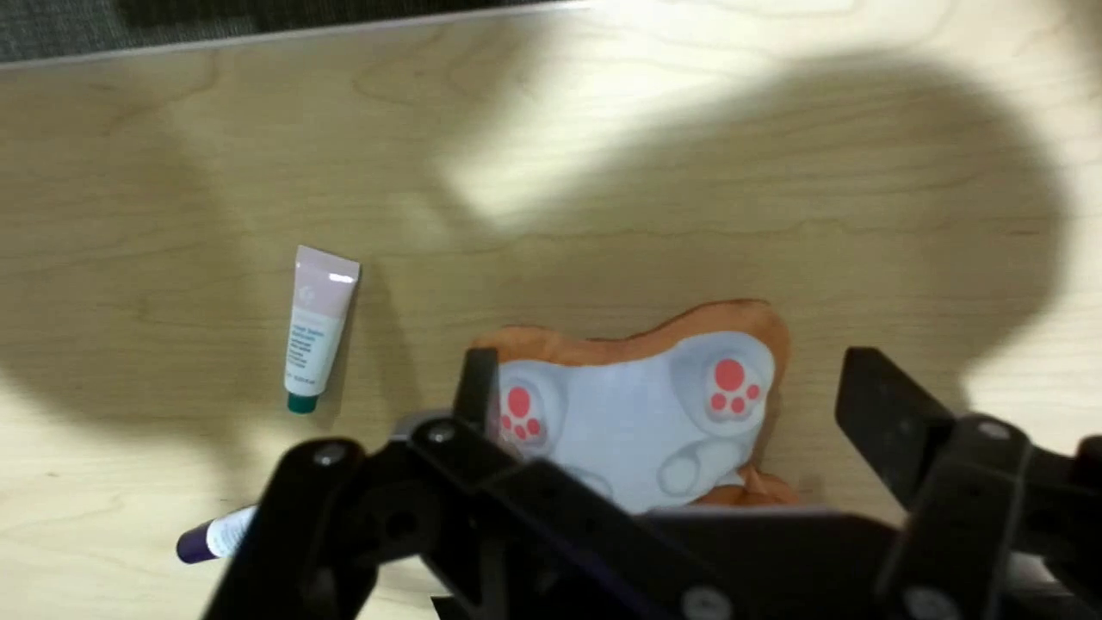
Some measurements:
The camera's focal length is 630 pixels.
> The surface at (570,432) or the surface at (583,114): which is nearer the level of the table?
the surface at (583,114)
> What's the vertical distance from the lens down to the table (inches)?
roughly 9 inches
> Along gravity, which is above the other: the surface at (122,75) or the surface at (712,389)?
the surface at (712,389)
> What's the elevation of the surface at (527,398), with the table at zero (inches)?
roughly 2 inches
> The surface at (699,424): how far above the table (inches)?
roughly 2 inches
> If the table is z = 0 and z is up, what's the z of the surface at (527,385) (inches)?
roughly 2 inches
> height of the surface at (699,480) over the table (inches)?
roughly 2 inches
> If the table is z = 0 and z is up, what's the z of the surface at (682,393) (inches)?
roughly 2 inches
